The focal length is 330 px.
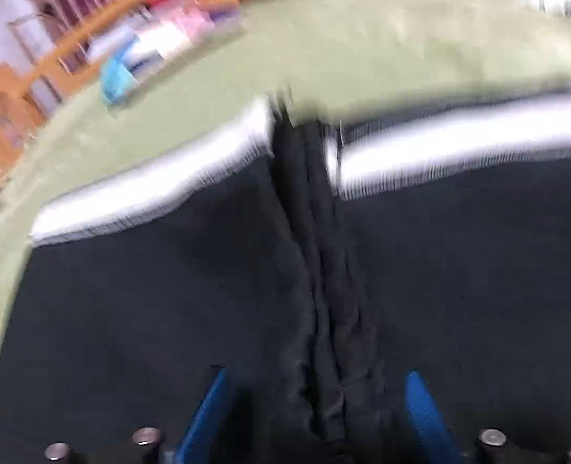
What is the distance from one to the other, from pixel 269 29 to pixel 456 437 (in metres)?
0.698

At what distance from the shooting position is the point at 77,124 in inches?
27.64

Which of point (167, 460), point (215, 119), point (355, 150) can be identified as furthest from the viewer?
point (215, 119)

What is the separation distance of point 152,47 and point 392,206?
0.652m

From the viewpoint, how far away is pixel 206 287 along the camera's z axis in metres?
0.163

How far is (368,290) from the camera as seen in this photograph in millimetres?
138

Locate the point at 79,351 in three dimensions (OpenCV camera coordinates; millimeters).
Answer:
(-131, 67, 165)

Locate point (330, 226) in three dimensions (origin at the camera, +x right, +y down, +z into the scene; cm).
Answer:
(2.2, -0.3, 16.0)

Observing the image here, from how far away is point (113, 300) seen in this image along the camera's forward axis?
18.0 centimetres

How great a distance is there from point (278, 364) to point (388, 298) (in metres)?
0.055

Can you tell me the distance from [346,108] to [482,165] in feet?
0.489

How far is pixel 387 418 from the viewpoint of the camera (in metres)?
0.102

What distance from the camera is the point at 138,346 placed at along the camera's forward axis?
0.155 meters

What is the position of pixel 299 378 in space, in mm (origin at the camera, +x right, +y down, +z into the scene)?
(5, 57, 119)

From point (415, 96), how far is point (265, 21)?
55.0 centimetres

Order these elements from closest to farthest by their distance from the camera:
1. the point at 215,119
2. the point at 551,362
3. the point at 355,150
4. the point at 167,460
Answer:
the point at 167,460, the point at 551,362, the point at 355,150, the point at 215,119

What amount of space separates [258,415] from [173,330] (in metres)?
0.065

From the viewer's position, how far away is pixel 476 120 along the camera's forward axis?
0.170 m

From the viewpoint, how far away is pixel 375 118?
19.8 cm

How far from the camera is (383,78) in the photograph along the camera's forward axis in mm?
298

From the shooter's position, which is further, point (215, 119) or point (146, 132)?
point (146, 132)

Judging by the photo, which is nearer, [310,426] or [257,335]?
[310,426]

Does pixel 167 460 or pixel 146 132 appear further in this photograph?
pixel 146 132
